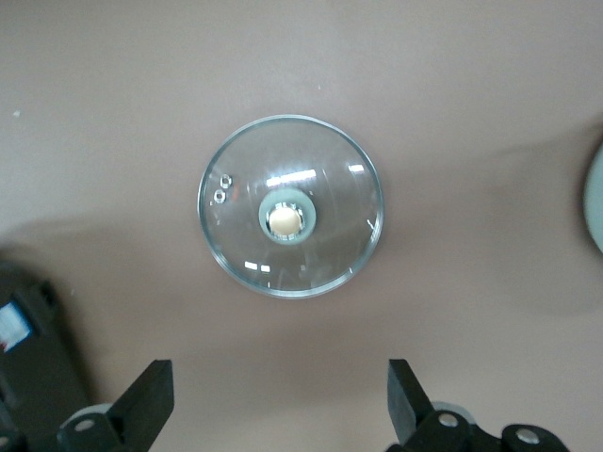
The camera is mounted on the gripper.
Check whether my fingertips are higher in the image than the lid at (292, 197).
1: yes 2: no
2
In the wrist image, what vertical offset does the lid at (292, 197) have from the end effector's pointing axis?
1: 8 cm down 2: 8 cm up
2
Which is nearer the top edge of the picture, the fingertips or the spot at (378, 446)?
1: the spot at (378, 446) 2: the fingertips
2
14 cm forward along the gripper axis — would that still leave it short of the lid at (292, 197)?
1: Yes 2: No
1
